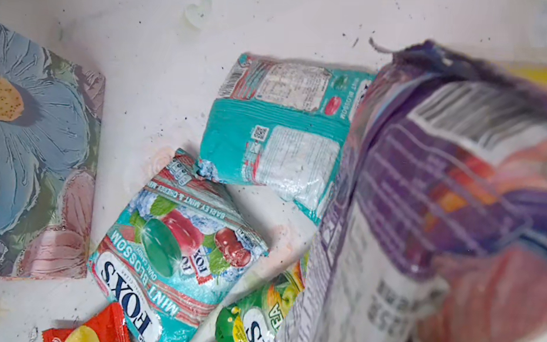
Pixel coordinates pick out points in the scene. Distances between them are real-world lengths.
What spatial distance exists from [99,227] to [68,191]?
0.05m

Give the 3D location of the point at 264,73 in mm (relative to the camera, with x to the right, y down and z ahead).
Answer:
(-5, -80, 357)

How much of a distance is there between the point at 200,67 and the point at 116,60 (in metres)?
0.11

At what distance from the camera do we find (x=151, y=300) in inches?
13.70

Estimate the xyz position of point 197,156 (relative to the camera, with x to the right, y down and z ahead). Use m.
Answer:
(-0.071, -0.012, 0.400)

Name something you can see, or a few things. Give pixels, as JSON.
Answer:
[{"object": "purple snack packet", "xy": [510, 195]}]

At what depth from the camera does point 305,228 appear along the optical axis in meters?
0.34

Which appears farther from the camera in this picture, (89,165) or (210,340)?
(89,165)

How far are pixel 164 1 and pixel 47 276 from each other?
286 mm

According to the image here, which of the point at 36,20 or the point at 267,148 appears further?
the point at 36,20

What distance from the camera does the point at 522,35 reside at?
11.45 inches

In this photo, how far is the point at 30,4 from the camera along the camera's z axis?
1.843ft

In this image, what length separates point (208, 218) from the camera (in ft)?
1.13

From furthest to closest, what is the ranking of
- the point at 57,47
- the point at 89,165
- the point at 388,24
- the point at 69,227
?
the point at 57,47
the point at 89,165
the point at 69,227
the point at 388,24

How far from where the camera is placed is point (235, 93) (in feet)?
1.16

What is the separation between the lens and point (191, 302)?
1.116 feet

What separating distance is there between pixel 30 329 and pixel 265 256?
27.2cm

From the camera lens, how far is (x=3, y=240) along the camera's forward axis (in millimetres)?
349
